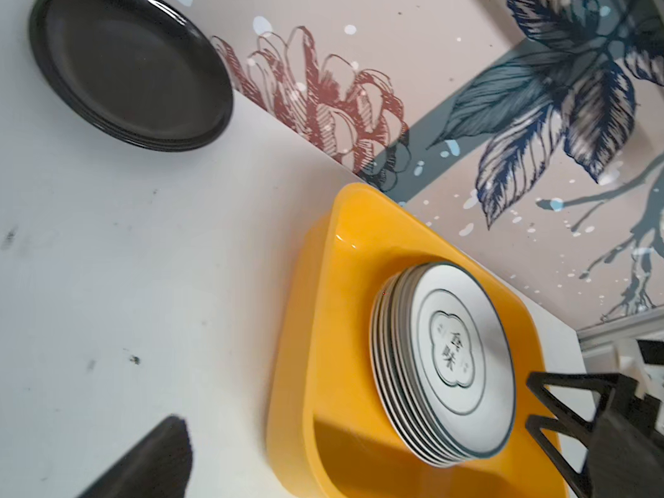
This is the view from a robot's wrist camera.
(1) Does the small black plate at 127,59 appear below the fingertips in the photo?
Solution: no
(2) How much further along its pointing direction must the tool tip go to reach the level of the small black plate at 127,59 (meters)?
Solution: 0.294 meters
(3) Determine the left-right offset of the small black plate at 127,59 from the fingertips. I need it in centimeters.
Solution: 21.0 centimeters left
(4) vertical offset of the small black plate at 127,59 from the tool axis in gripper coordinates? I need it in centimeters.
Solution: 2.6 centimeters up
